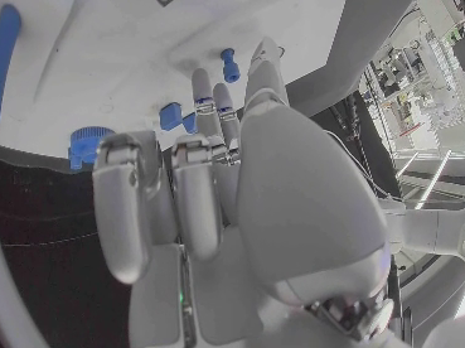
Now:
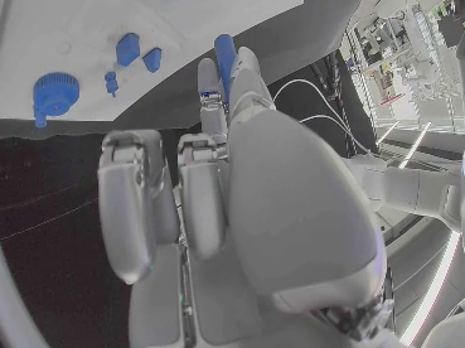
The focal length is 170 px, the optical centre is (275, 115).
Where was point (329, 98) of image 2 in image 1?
[348, 139]
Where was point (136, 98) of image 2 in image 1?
[169, 146]
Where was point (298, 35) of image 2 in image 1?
[319, 88]
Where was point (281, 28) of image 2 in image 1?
[305, 85]
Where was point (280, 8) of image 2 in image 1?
[306, 71]
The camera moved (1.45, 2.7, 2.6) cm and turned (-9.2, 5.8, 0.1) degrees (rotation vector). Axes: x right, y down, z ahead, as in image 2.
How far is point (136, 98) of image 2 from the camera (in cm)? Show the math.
Match in image 1: (169, 146)
Lens distortion: too large to triangulate
Estimated depth ~ 24.2 cm
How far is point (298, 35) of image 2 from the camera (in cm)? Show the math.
Match in image 1: (319, 88)
Lens distortion: too large to triangulate
Estimated depth ~ 35.8 cm
